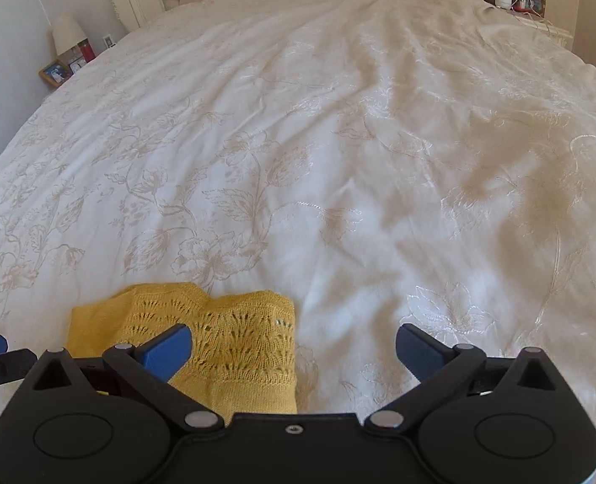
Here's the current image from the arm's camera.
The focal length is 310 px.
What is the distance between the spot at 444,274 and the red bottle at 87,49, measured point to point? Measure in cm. 181.5 centimeters or so.
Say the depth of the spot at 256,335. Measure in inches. 8.0 inches from the camera.
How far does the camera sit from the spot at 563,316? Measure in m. I'd estimate 0.178 meters.
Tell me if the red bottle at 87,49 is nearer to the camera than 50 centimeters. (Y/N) N.
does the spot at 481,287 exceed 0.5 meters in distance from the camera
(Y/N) N.
